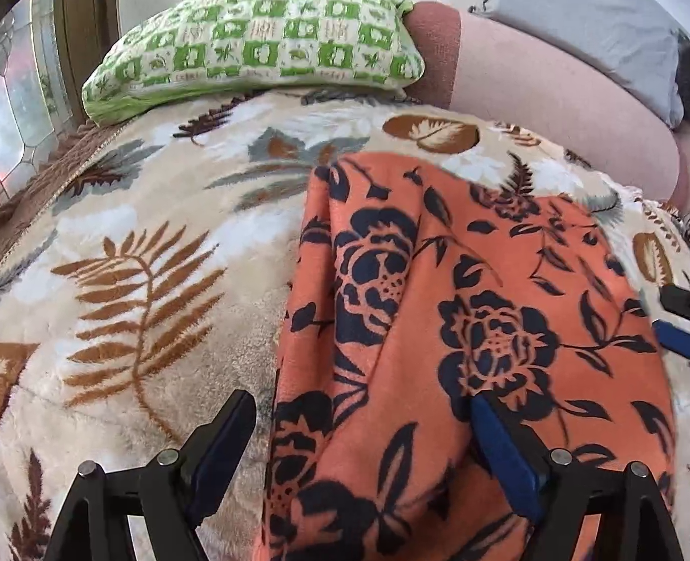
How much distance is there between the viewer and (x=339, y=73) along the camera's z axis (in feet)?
1.166

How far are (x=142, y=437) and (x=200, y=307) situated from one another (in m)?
0.082

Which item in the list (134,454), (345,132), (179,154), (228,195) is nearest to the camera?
(134,454)

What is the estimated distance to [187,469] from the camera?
62 millimetres

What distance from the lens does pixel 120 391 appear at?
127 millimetres

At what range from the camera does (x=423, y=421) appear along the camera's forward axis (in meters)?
0.095

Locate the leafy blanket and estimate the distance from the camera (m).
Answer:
(150,245), 0.199 m

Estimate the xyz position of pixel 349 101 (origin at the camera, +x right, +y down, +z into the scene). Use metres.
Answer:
(0.003, -0.248, 0.376)

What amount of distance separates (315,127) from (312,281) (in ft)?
0.847

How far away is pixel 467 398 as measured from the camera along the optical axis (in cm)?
10.5

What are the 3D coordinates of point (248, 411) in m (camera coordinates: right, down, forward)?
(-0.035, 0.046, 0.099)

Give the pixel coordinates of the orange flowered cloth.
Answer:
(462,347)

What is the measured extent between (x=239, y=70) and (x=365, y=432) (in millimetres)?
435

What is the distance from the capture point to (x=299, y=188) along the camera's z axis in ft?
0.816

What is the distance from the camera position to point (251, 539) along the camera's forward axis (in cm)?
9.3

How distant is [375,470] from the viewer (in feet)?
0.273

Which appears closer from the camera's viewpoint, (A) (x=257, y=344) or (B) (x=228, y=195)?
(A) (x=257, y=344)

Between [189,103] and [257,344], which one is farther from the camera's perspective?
[189,103]

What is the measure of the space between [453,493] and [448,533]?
0.016 m
